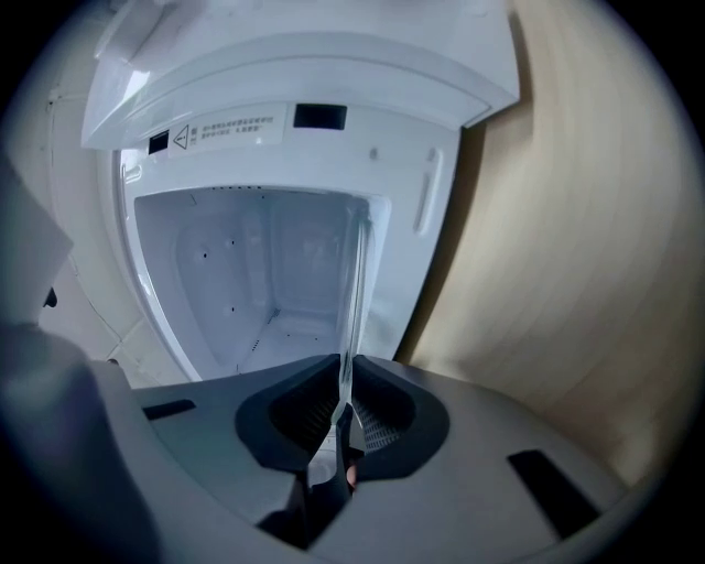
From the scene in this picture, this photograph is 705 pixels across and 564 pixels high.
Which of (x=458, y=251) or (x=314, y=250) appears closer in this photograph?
(x=458, y=251)

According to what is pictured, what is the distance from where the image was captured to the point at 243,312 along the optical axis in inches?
10.86

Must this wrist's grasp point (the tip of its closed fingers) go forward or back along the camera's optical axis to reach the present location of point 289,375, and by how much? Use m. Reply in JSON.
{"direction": "back", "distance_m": 0.035}

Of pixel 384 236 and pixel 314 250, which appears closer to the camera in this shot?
pixel 384 236

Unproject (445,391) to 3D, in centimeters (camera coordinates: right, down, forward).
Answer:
(4.2, 5.1, 6.1)

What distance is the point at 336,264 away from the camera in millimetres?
350

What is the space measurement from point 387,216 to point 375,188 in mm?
14

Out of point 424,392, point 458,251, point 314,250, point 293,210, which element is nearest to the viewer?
point 424,392

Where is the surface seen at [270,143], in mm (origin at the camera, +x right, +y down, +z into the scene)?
(-36, -59, 57)

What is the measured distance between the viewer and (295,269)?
0.35 meters

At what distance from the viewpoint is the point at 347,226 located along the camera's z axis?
314 millimetres

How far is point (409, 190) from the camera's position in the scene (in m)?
0.07

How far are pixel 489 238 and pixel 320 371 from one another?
107 mm

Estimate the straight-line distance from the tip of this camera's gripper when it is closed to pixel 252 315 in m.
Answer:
0.28

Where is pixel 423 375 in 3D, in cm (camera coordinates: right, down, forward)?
(3.8, 5.1, 7.7)

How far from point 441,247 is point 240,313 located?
0.32m

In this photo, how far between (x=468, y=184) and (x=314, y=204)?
268mm

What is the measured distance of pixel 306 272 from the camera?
35.5cm

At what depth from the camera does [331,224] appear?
1.019 ft

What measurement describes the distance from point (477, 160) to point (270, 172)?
10.4 cm

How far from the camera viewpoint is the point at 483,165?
0.06 metres

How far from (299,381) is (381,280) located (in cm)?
6.5

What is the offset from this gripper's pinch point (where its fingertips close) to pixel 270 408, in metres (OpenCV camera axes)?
(-0.025, -0.003, -0.056)

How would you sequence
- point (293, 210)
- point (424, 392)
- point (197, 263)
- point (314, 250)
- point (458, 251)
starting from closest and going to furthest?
point (424, 392), point (458, 251), point (197, 263), point (293, 210), point (314, 250)

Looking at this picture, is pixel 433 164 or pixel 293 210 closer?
pixel 433 164

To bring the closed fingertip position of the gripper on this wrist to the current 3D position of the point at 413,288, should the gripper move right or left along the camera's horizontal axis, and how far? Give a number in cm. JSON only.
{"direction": "right", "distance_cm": 4.1}

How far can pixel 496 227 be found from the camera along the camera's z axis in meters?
0.06
